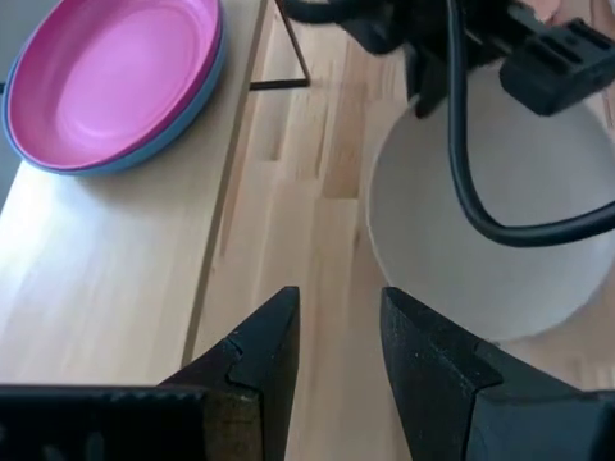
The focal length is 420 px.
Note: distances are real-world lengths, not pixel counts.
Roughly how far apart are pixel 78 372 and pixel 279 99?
35.5 centimetres

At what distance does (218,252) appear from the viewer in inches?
17.48

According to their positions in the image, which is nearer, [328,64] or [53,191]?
[53,191]

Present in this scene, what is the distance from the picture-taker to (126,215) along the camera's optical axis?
0.306m

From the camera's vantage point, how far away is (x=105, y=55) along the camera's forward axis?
0.344 meters

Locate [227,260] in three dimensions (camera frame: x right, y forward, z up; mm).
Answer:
(-84, 438, -32)

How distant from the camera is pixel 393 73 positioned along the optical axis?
46.4 cm

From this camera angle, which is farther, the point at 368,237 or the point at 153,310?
the point at 368,237

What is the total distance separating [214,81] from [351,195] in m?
0.184

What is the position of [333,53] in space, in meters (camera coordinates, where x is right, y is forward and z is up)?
(0.032, 0.497, 0.212)

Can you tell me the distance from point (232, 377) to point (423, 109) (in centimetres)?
27.8

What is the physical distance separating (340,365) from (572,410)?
346 millimetres

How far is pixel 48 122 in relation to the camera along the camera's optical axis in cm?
33.2

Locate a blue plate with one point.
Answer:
(171,128)

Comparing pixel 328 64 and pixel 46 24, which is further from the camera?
pixel 328 64

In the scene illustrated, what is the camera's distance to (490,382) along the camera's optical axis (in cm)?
6.0

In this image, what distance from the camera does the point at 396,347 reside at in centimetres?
9.1

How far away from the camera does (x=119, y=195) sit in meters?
0.314
